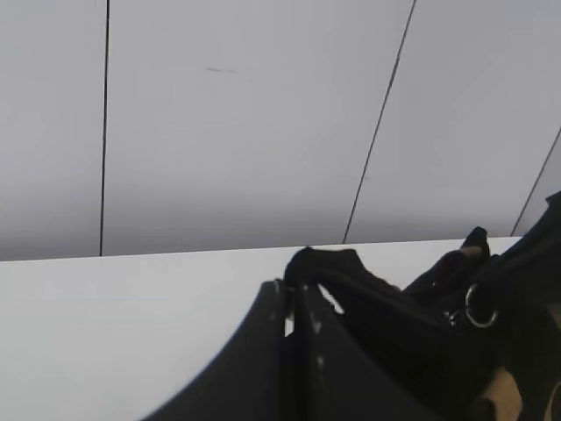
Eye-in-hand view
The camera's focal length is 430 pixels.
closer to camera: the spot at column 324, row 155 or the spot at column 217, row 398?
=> The spot at column 217, row 398.
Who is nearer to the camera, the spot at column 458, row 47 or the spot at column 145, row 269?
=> The spot at column 145, row 269.
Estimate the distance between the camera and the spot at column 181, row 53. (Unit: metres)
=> 0.536 metres.
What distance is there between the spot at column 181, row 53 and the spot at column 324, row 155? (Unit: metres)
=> 0.258 metres.
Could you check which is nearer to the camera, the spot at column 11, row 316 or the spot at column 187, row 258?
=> The spot at column 11, row 316.
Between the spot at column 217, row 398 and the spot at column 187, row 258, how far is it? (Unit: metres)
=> 0.527 metres.
